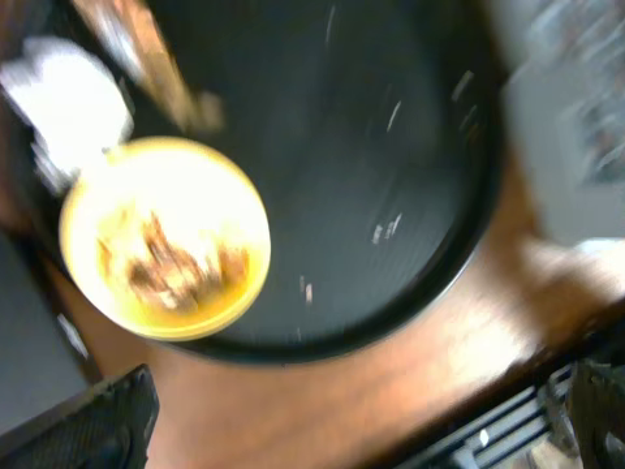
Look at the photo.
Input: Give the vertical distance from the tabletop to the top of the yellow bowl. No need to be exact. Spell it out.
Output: Five centimetres.
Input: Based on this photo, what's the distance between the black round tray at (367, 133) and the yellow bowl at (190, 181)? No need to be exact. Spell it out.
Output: Fourteen centimetres.
